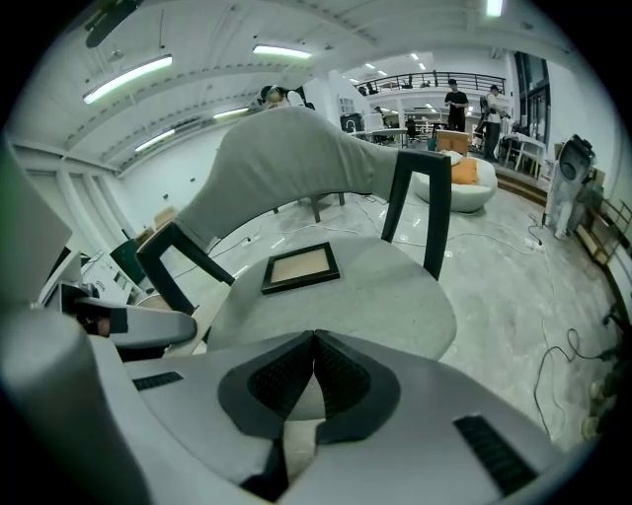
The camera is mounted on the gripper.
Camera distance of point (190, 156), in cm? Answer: 354.8
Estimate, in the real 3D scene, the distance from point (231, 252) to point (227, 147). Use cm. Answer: 127.3
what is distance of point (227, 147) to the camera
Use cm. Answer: 30.4
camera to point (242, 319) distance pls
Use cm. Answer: 24.8
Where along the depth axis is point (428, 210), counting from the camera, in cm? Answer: 117.6
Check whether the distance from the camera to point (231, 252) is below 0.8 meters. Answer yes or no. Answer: No.
